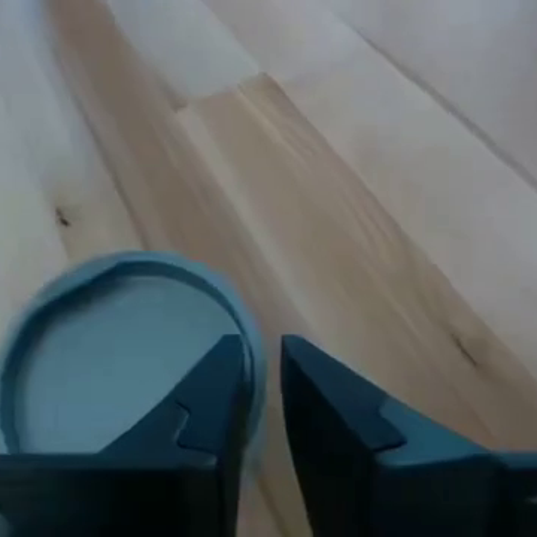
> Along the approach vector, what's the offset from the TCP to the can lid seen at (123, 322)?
The approach depth from the fingertips to the can lid seen at (123, 322) is about 1.4 centimetres.
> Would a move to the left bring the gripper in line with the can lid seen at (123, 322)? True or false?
True.
